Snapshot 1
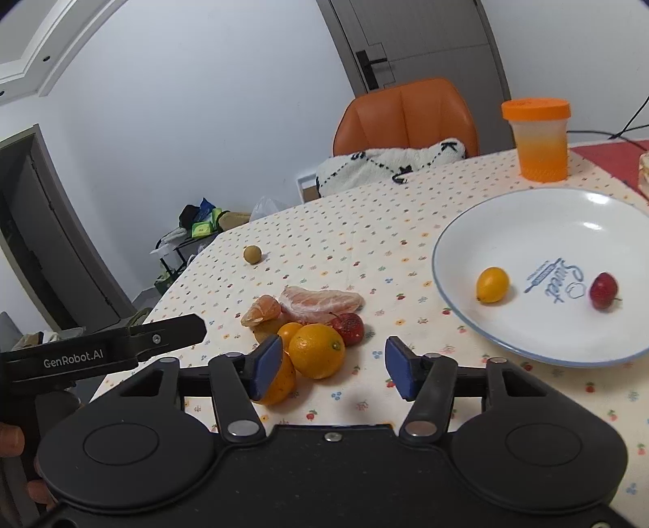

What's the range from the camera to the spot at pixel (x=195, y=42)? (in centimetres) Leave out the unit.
132.2
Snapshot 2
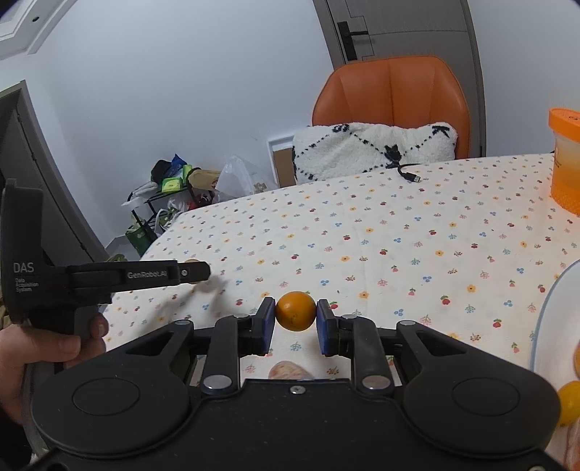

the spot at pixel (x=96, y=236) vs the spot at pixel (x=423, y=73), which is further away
spot at pixel (x=96, y=236)
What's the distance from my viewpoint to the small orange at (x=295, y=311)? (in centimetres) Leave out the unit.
12.6
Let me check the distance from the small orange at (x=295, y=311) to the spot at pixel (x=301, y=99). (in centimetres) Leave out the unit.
153.2
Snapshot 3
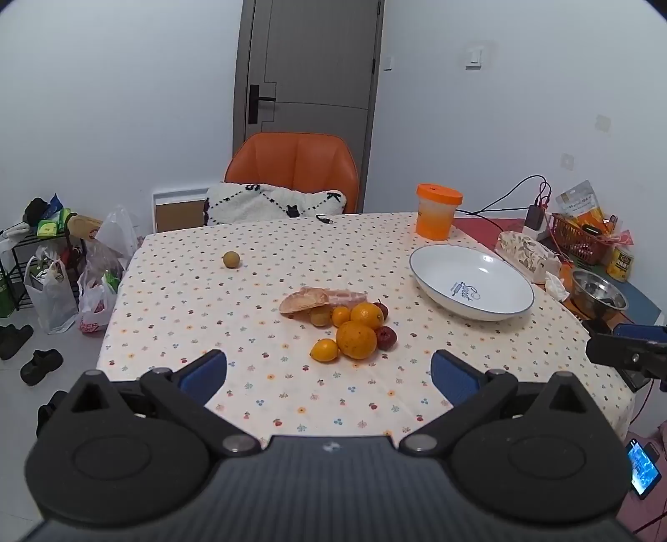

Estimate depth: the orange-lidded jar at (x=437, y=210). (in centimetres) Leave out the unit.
61.5
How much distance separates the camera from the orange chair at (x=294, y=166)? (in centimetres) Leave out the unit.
108.9
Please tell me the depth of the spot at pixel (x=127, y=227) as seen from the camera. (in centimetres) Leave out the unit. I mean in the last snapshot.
135.6
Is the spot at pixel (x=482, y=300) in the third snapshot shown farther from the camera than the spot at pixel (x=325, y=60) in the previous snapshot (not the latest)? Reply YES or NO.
NO
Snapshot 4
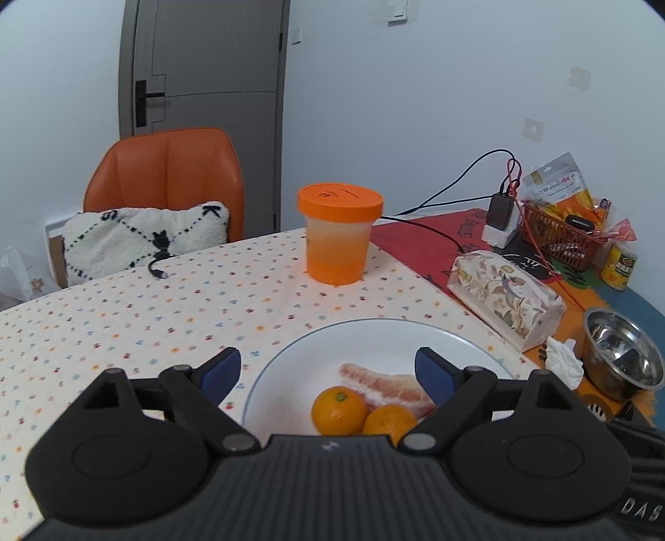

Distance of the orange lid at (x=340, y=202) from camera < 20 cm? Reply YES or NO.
NO
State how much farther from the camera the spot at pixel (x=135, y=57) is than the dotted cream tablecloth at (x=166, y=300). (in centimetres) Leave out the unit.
61.8
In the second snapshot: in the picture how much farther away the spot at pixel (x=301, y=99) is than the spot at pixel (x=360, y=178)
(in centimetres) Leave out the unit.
103.3
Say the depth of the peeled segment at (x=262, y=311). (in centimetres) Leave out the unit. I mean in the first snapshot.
24.3
